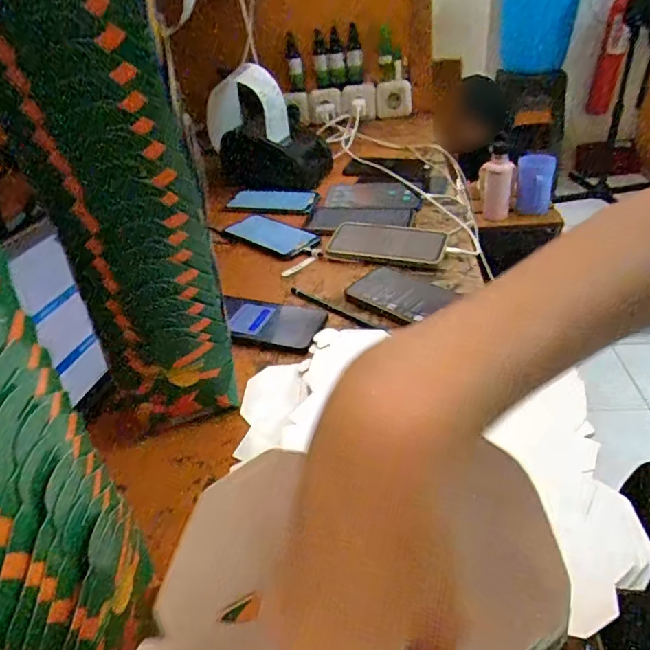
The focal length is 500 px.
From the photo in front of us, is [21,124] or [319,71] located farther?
[319,71]

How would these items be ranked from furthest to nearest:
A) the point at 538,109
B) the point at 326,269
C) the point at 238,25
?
the point at 538,109
the point at 238,25
the point at 326,269

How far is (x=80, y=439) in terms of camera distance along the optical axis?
0.774 ft

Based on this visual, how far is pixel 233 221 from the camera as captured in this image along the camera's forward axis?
839 mm

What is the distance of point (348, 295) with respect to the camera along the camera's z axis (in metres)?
0.615

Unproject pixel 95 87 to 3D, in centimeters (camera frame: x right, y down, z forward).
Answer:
(-12.6, -13.0, 27.4)

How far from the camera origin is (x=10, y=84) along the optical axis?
272 mm

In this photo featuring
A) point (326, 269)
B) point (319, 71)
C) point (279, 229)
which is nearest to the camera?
point (326, 269)

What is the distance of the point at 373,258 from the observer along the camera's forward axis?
2.197 ft

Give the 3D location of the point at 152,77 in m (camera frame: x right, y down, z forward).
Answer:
(-0.099, -0.142, 0.287)

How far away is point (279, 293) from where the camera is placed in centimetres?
64.8

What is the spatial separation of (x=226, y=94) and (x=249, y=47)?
0.366ft

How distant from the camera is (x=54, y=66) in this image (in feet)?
0.872

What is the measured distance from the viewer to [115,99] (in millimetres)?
281

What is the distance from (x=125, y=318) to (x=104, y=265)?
0.046m

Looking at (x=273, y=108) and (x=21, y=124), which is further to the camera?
(x=273, y=108)

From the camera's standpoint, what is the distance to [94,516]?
245 millimetres

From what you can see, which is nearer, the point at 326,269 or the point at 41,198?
the point at 41,198

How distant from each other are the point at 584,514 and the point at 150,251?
0.360 meters

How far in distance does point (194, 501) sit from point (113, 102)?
0.303 metres

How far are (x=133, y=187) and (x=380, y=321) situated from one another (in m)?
0.325

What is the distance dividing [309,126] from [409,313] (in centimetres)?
84.8

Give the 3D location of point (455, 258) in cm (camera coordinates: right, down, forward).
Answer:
(17.4, -8.9, 66.5)
